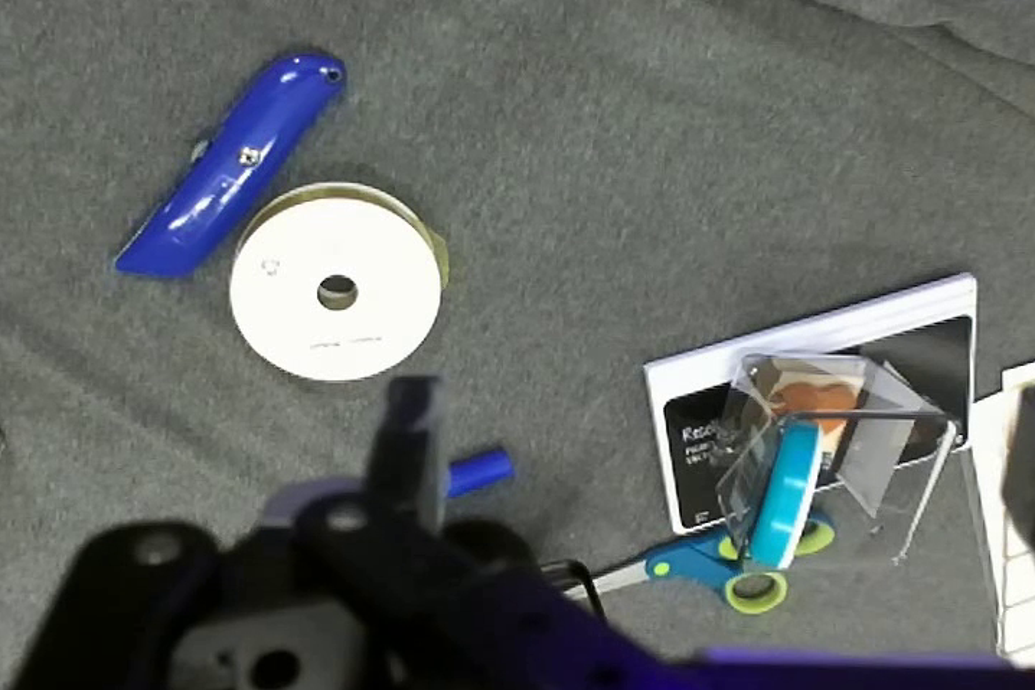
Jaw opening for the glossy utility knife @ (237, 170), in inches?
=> 1.3 in
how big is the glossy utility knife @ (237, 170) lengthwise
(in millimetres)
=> 136 mm
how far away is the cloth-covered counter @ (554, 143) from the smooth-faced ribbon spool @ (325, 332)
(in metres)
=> 0.148 m
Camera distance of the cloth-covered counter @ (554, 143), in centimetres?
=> 52.6 cm
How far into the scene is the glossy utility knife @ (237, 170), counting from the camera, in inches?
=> 19.1 in
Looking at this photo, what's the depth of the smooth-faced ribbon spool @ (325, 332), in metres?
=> 0.528 m
